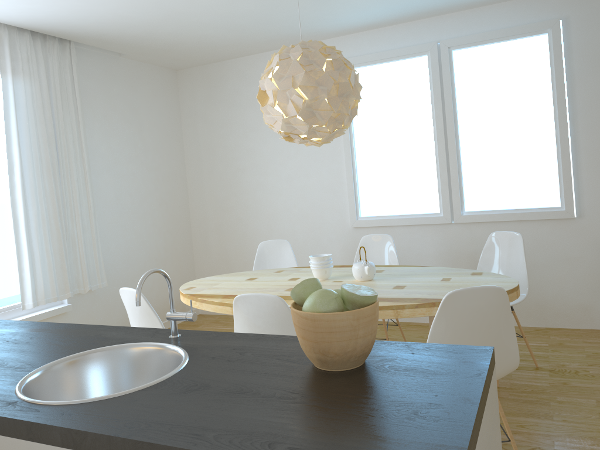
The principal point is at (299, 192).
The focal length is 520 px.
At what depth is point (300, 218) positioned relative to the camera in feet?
17.0

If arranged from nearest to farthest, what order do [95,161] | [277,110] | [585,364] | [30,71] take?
[277,110]
[585,364]
[30,71]
[95,161]

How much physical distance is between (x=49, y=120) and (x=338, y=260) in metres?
2.81

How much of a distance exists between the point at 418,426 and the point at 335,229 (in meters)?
4.15

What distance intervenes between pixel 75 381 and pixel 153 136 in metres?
4.13

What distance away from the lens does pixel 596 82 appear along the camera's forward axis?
4029mm

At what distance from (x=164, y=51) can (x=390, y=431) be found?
4.60 m

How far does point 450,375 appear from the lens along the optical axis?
3.51 ft

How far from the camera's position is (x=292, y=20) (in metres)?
4.27

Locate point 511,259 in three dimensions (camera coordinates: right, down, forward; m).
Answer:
(1.46, 0.46, 3.59)

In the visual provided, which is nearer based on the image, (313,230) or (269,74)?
(269,74)

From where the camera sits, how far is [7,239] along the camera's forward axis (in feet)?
12.7

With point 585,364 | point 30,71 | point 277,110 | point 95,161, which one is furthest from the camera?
point 95,161

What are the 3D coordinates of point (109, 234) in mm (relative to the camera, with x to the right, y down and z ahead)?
(-1715, 381, 4664)

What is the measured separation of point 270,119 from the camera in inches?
121

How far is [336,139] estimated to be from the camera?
4967 millimetres

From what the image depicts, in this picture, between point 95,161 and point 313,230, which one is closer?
point 95,161

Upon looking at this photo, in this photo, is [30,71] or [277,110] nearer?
[277,110]

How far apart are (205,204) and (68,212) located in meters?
1.68

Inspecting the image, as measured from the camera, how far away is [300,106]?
9.57 feet

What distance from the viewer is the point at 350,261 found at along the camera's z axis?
4.97 meters

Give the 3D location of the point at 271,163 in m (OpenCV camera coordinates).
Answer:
(-0.29, -0.29, 5.27)

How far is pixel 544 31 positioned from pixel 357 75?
2012mm
